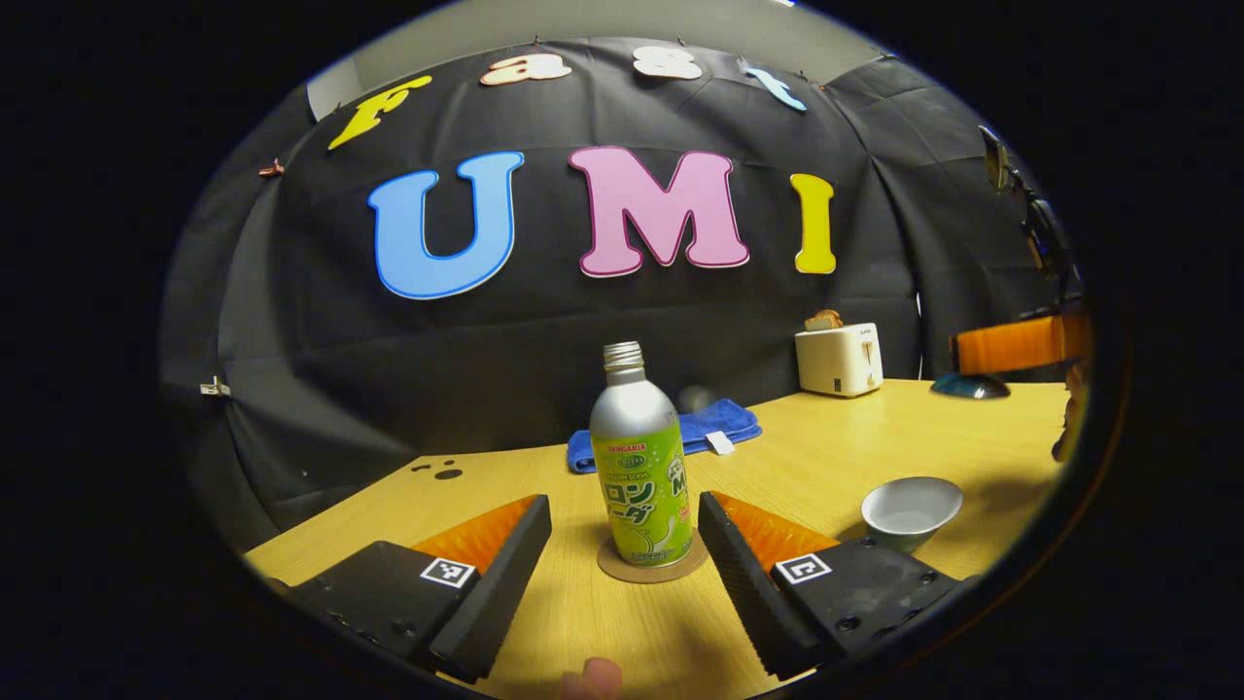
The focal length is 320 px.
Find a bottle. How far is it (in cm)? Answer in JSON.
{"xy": [633, 426], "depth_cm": 18.1}
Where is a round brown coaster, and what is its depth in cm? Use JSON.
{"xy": [637, 575], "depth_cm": 17.7}
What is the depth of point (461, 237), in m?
0.497
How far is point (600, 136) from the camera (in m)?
0.501
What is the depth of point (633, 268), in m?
0.564
